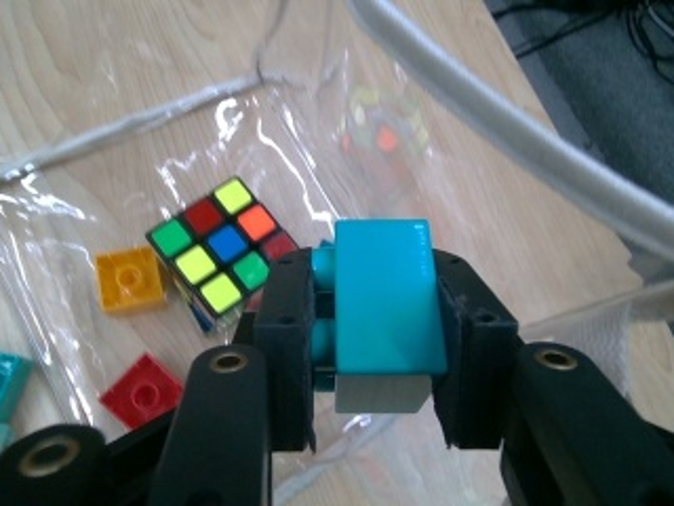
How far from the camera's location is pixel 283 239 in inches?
9.13

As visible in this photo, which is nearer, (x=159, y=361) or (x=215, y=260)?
(x=215, y=260)

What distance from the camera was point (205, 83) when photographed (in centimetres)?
31.5

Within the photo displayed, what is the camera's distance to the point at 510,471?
6.8cm

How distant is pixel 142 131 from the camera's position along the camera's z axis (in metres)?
0.29

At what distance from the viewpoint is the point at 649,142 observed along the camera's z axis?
1.33 m

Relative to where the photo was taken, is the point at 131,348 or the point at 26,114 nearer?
the point at 131,348

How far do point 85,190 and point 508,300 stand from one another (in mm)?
283

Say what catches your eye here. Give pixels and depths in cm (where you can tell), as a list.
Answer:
- colour cube (217, 251): 22.2 cm
- orange brick (129, 281): 24.6 cm
- turquoise brick (384, 296)
- red brick (142, 388): 22.9 cm

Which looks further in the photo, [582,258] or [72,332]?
[582,258]

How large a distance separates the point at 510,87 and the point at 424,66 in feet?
1.06

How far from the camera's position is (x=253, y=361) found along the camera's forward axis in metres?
0.07

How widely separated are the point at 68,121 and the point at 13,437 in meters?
0.19

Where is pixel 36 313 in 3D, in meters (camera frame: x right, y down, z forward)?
(-0.165, 0.033, 0.247)

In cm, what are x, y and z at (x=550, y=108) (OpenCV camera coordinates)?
(59.6, -40.3, 128.6)

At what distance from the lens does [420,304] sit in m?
0.09

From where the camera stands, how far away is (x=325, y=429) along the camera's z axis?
0.860ft

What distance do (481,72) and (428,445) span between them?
29.0 centimetres
